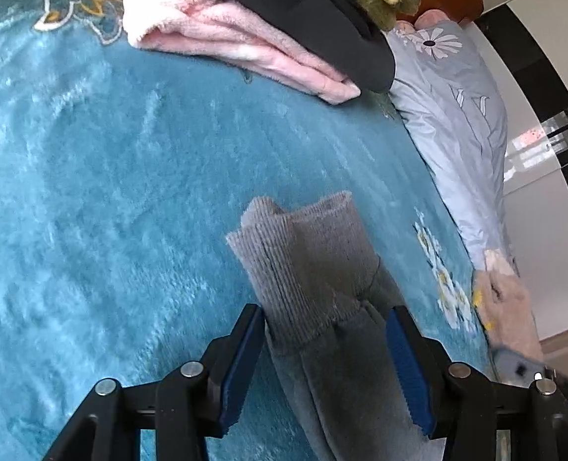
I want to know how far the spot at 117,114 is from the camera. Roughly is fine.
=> 5 in
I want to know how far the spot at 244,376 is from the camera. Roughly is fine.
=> 3 in
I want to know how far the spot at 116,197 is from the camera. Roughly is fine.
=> 5 in
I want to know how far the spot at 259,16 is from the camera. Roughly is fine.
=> 7 in
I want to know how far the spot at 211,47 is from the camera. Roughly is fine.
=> 7 in
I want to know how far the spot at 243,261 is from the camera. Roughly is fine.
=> 5 in
